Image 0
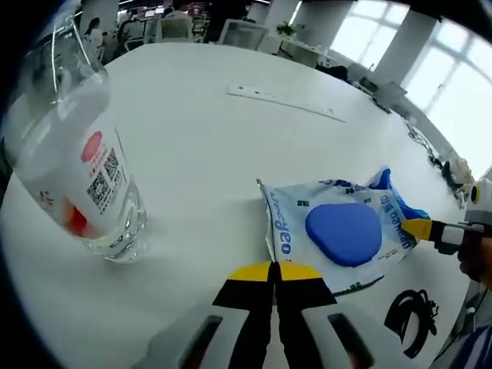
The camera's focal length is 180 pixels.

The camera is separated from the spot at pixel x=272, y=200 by 0.160 m.
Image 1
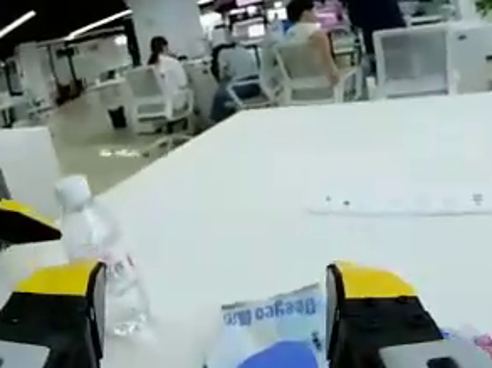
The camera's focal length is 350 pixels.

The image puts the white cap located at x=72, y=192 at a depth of 0.287 m.
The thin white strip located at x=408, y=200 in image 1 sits 0.475 m from the camera.
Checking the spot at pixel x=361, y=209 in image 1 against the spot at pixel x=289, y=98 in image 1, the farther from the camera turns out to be the spot at pixel x=289, y=98 in image 1.
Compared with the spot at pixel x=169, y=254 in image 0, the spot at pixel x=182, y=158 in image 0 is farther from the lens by 0.063 m.
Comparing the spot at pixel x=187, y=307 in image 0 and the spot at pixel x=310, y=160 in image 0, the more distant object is the spot at pixel x=310, y=160 in image 0.
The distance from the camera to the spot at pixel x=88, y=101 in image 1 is 4.740 m.
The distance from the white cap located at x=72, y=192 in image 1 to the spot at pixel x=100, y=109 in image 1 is 4.943 m.
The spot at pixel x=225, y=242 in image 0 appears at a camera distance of 0.146 m.
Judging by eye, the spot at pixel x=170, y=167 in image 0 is 0.180 m from the camera.
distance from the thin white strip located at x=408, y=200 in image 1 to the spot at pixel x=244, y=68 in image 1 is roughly 2.992 m
